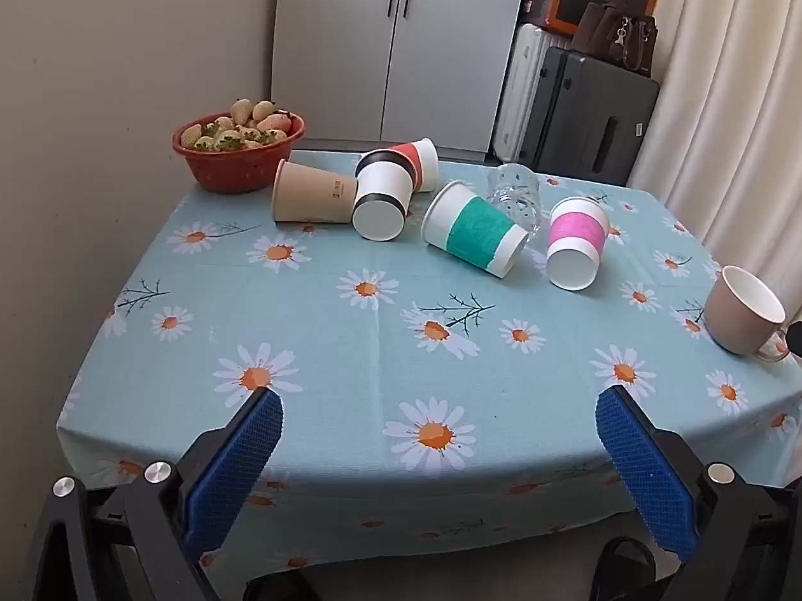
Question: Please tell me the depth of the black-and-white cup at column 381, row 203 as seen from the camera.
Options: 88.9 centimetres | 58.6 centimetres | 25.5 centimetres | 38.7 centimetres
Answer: 38.7 centimetres

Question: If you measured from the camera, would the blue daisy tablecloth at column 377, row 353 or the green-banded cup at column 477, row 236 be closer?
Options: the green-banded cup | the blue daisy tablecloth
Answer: the blue daisy tablecloth

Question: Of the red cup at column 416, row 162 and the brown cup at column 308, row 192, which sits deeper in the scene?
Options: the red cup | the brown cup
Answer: the red cup

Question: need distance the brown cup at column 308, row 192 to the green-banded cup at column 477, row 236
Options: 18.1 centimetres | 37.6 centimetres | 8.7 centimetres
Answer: 18.1 centimetres

